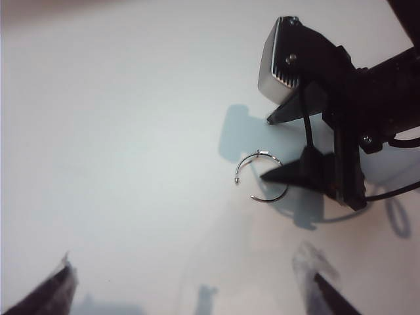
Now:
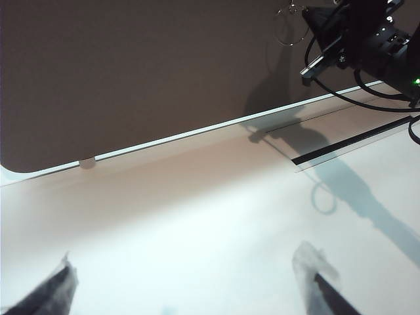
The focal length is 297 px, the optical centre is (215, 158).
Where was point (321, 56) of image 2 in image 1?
moved
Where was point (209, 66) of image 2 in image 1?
out of view
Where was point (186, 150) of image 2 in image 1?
out of view
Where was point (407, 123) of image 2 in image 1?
out of view
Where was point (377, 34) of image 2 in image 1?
moved
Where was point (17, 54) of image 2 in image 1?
out of view
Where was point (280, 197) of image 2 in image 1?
out of view
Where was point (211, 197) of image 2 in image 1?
out of view
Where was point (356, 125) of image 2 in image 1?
out of view
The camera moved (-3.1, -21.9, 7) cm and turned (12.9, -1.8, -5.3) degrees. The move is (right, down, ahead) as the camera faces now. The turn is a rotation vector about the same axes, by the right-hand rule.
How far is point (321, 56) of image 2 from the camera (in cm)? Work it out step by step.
Match in image 1: it moved, so can't triangulate
Depth by eye ≈ 38.8 cm
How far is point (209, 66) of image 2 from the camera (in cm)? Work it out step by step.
Match in image 1: out of view, so can't triangulate
Depth by eye ≈ 43.9 cm
